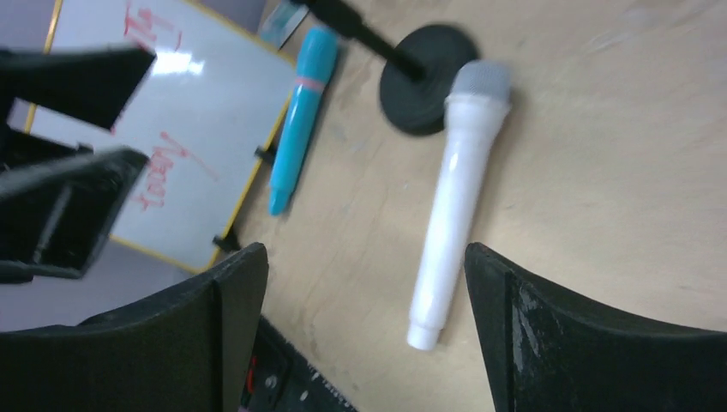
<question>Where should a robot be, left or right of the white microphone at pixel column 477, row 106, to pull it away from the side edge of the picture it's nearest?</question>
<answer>left</answer>
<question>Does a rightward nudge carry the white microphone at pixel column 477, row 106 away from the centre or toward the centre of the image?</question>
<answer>away from the centre</answer>
